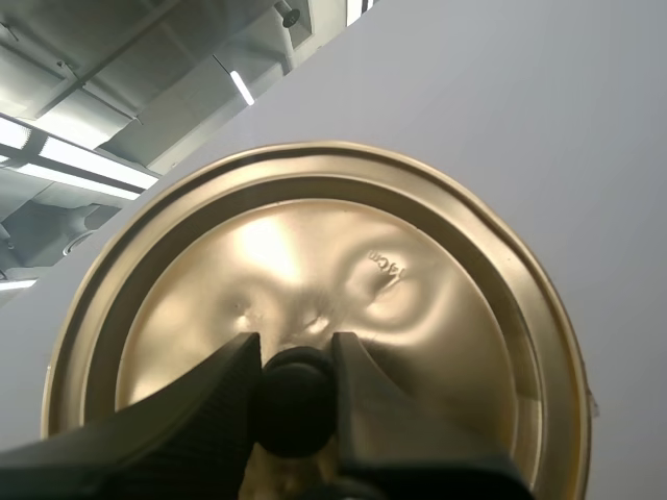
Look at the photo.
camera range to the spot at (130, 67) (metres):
1.5
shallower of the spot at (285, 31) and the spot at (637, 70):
spot at (637, 70)
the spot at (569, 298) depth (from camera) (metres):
0.3
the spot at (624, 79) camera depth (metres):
0.3
